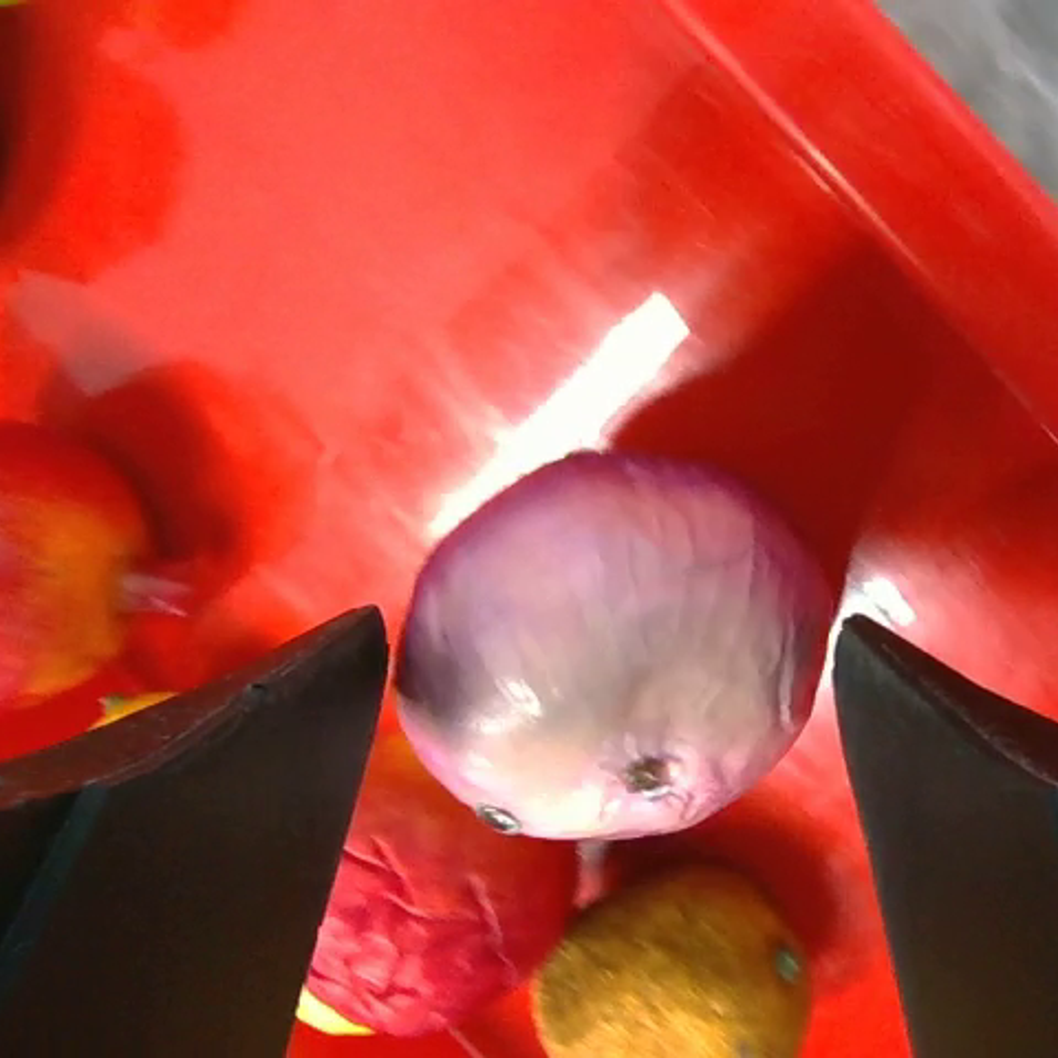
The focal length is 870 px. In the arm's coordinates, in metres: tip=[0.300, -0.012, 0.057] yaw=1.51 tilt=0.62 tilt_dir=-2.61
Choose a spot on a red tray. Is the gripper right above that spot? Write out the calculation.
Red tray: at (393, 252)
Where the gripper would land: (603, 632)
Error right in the image ~ -0.068 m
Error up in the image ~ 0.058 m
Image right, in the arm's axes = (cos(yaw), sin(yaw)) = (cos(1.51), sin(1.51)) = (0.061, 0.998)
Image up, in the arm's axes = (-sin(yaw), cos(yaw)) = (-0.998, 0.061)
Move = error right * image right + error up * image up = -0.068 * (0.061, 0.998) + 0.058 * (-0.998, 0.061) = (-0.062, -0.064) m
Target = tip + move = (0.300, -0.012) + (-0.062, -0.064) = (0.238, -0.076) m
Length of the move = sqrt((-0.062)**2 + (-0.064)**2) = 0.089 m
Lined up (within 0.02 m)? 0.089 >= 0.02, so no
